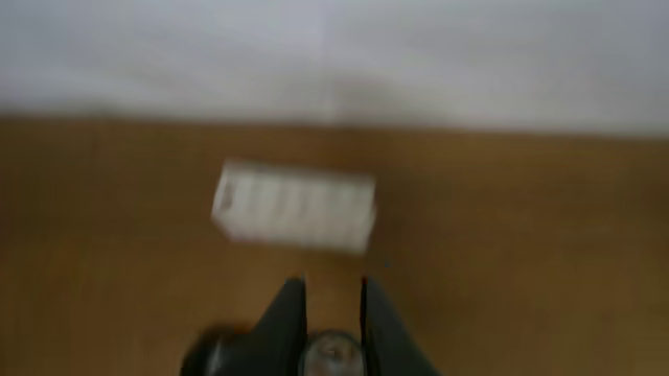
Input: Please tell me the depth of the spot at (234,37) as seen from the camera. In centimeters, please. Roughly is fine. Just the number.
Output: 41
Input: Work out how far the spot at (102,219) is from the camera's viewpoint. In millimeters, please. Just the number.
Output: 464
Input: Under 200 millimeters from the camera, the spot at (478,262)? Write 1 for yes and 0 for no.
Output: 0
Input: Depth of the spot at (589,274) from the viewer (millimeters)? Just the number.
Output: 420
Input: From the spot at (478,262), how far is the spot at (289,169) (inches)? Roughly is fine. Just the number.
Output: 11
